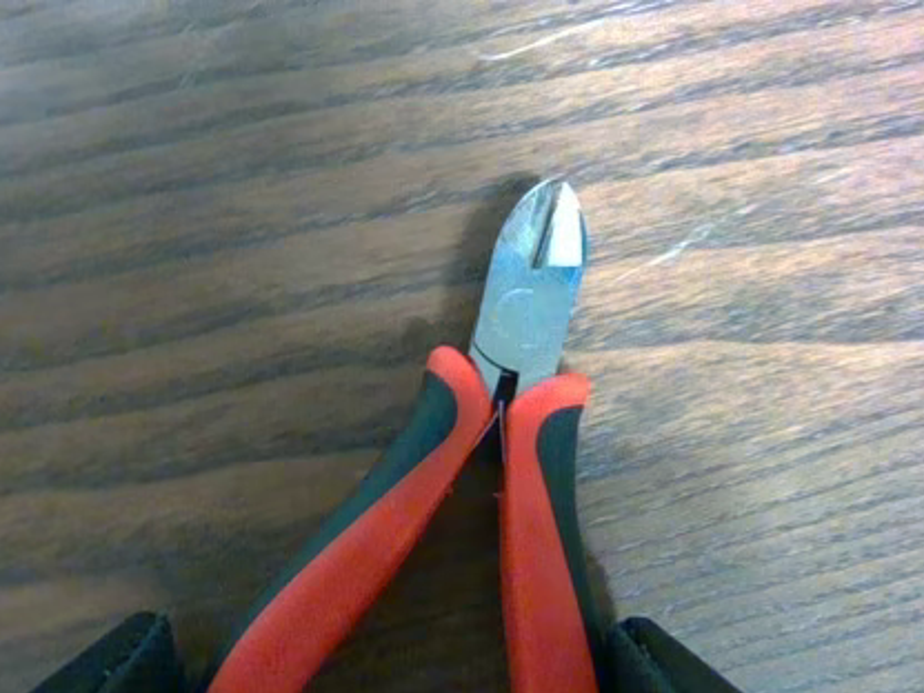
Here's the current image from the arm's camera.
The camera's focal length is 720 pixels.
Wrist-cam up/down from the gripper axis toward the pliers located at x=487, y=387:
up
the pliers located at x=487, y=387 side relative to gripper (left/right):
right
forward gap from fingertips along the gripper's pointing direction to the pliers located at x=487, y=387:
21mm
